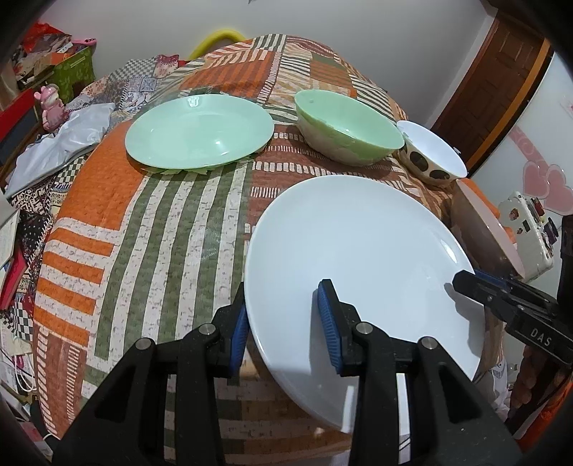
Input: Give a pixel on the white spotted bowl, and its distance along the optical axis in inches.
Output: <430, 151>, 12.8 inches
Input: For this image, is the green plate less than 3.8 inches away from the camera? (yes/no)
Output: No
Input: For the log: distance between point <429, 155> and the white plate at <362, 258>, in inches? Use a full sentence.
Output: The 3D distance between point <429, 155> and the white plate at <362, 258> comes to 12.5 inches.
Input: Along the viewing direction, how far away is point <193, 104>, in inches? Tell me briefly.
Output: Point <193, 104> has a depth from the camera of 10.3 inches.
Input: So how far away from us is the green bowl in this picture, in inches? Use a full sentence.
Output: The camera sees the green bowl at a depth of 11.3 inches.
Input: Tell me the distance between the camera and point <216, 108>. Answer in inches. Tell me briefly.
Output: From the lens, point <216, 108> is about 10.6 inches away.
